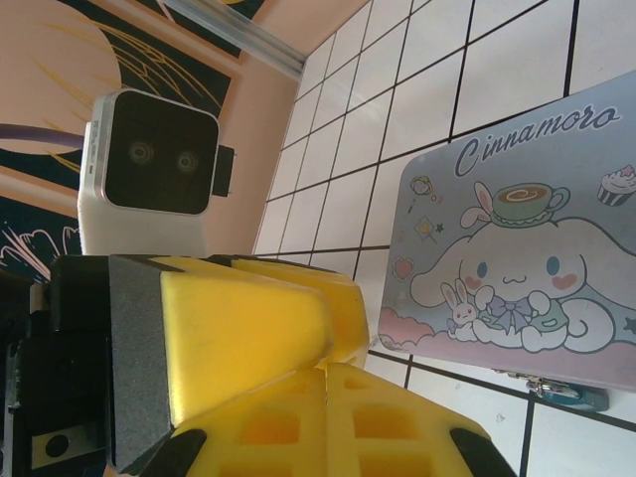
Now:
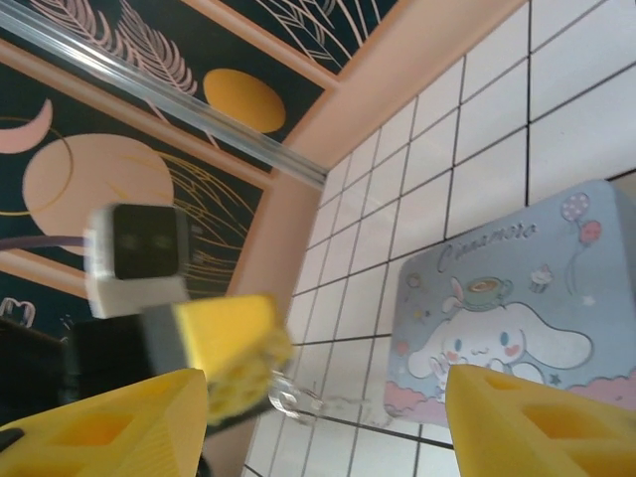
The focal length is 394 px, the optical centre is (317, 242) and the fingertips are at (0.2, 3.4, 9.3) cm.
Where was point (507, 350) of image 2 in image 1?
[556, 280]
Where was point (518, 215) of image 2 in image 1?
[585, 95]
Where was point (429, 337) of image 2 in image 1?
[441, 257]
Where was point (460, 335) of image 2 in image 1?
[486, 257]
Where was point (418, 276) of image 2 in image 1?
[428, 180]
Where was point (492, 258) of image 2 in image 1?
[539, 157]
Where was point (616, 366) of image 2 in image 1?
out of view
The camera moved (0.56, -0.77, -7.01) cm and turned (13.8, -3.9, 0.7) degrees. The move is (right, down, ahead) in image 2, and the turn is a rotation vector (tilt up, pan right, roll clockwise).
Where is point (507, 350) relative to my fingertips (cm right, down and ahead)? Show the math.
In image 1: (556, 280)
Lens distortion: small
With the camera's turn undone = (556, 280) rotated by (-13.8, 3.9, -0.7) degrees = (610, 381)
Parallax in x = 610 - 507 = 103 px
Pixels from centre = 610 - 317 = 293 px
Depth = (focal length * move right - pixels from centre * move ahead) / parallax = (394 * 0.56 - 293 * (-7.01)) / 103 = (220.64 - (-2053.93)) / 103 = 2274.57 / 103 = 22.1 cm
Right of the camera = (x - centre x) * depth / focal length = (507 - 317) * 22.1 / 394 = 10.7 cm
Down from the camera = (y - centre y) * depth / focal length = (350 - 242) * 22.1 / 394 = 6.1 cm
Offset = (right, down, depth) - fingertips = (10.7, 6.1, 22.1) - (0.2, 3.4, 9.3) = (10.5, 2.7, 12.8) cm
Between the fingers? no
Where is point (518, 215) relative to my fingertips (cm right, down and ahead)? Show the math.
In image 1: (585, 95)
Lens distortion: small
With the camera's turn undone = (585, 95) rotated by (-13.8, 3.9, -0.7) degrees = (607, 188)
Parallax in x = 607 - 518 = 89 px
Pixels from centre = 607 - 317 = 290 px
Depth = (focal length * move right - pixels from centre * move ahead) / parallax = (394 * 0.56 - 290 * (-7.01)) / 89 = (220.64 - (-2032.9)) / 89 = 2253.54 / 89 = 25.3 cm
Right of the camera = (x - centre x) * depth / focal length = (518 - 317) * 25.3 / 394 = 12.9 cm
Down from the camera = (y - centre y) * depth / focal length = (215 - 242) * 25.3 / 394 = -1.7 cm
Offset = (right, down, depth) - fingertips = (12.9, -1.7, 25.3) - (0.2, 3.4, 9.3) = (12.7, -5.1, 16.0) cm
Between the fingers? no
